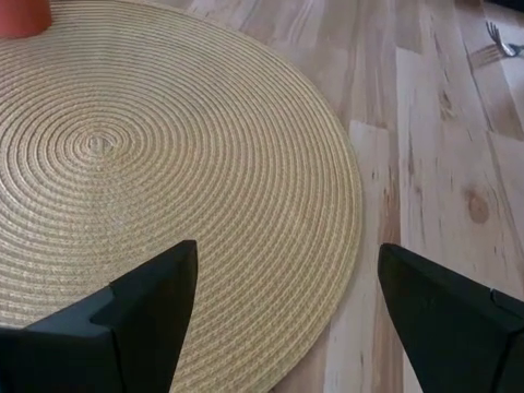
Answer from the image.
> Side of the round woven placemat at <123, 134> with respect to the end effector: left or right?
Easy: left.
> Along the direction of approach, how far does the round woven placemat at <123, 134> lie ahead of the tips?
The round woven placemat at <123, 134> is 0.158 m ahead.
